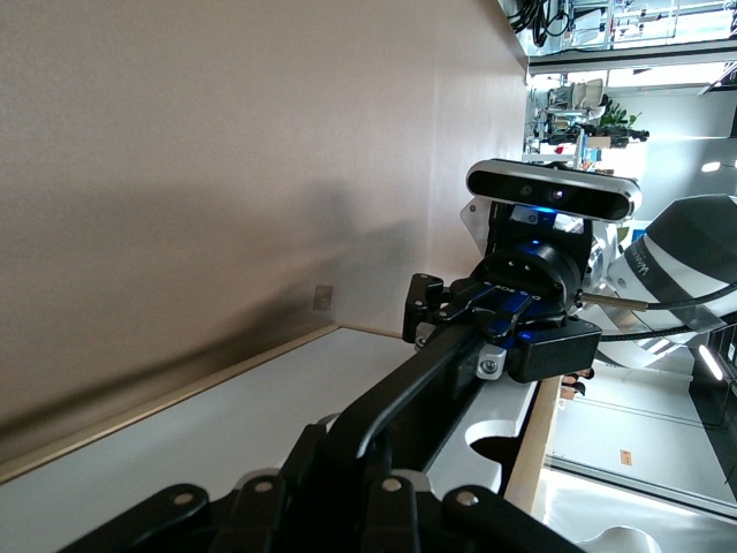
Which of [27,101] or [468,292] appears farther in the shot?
[468,292]

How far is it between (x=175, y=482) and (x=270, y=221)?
0.615 ft

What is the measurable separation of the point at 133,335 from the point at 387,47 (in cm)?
38.3

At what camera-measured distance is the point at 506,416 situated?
0.23 m

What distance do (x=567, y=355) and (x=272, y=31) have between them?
11.34 inches

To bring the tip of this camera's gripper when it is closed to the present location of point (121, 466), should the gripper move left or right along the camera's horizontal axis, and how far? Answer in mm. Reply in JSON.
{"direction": "left", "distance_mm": 108}

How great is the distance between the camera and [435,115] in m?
0.62

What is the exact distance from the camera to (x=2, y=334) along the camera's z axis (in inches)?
7.31

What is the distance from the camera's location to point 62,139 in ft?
0.64

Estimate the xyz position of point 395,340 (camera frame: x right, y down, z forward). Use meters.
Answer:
(0.021, 0.052, 0.396)

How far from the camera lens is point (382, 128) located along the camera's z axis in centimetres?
48.2

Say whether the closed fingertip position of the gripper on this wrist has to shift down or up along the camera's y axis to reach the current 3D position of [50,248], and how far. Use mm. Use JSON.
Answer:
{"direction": "up", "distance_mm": 77}

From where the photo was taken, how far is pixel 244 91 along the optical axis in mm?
291

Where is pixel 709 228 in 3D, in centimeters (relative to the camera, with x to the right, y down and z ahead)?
(22.8, -3.6, 29.8)

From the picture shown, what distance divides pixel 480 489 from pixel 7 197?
0.682 ft

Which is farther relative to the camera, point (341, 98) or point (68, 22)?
point (341, 98)

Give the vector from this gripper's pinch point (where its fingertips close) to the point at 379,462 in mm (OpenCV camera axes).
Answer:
(13, -8, -31)

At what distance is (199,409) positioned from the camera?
261 mm

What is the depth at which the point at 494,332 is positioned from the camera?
23.7 cm

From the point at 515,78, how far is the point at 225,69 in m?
0.99

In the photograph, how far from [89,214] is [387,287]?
373 mm

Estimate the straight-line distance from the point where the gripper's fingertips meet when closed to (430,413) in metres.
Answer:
0.06

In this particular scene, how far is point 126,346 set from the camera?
238 mm

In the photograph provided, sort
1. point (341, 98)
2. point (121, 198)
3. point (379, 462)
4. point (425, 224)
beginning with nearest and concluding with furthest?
1. point (379, 462)
2. point (121, 198)
3. point (341, 98)
4. point (425, 224)

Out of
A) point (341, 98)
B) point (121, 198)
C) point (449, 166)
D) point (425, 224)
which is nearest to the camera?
point (121, 198)

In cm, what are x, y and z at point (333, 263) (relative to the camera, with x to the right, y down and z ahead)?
(-3.7, -1.7, 42.4)
